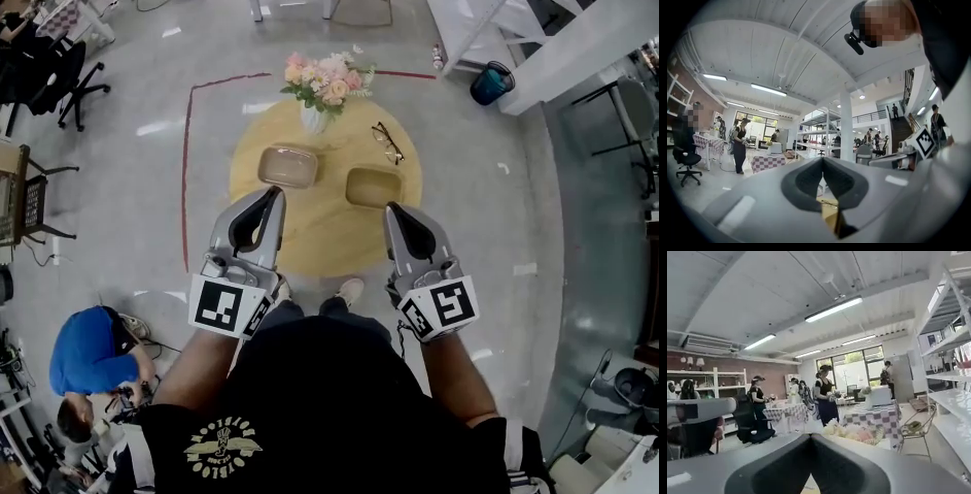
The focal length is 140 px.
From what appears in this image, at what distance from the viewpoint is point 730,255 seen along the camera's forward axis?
1.170 meters

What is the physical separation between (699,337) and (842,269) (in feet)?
12.228

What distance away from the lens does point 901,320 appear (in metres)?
3.686

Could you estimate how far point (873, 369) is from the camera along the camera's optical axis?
188.69 inches

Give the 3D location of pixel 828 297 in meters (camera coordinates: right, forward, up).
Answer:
(0.209, 2.583, 1.550)

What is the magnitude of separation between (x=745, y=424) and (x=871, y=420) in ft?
6.890

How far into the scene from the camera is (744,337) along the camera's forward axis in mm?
3756

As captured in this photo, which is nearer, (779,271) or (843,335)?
(779,271)

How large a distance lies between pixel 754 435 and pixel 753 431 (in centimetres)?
15.4

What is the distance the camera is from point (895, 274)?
2022 mm

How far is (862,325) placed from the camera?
420.4 centimetres

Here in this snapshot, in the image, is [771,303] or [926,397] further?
[926,397]

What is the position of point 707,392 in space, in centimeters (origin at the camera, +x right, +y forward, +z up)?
(-305.2, 309.7, -58.5)

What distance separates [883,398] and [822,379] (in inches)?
45.79

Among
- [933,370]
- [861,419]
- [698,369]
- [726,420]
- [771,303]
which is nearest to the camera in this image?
[861,419]

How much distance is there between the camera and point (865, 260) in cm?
168.2

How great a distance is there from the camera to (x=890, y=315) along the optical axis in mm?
3756

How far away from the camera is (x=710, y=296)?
1.538 metres

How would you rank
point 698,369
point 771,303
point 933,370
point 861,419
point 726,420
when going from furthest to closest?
1. point 933,370
2. point 726,420
3. point 698,369
4. point 771,303
5. point 861,419

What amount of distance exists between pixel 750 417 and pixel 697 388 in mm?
1956

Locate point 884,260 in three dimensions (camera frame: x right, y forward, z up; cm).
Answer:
(107.3, 167.7, 176.8)

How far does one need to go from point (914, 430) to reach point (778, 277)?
2.788m

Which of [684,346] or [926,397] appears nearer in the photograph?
[684,346]
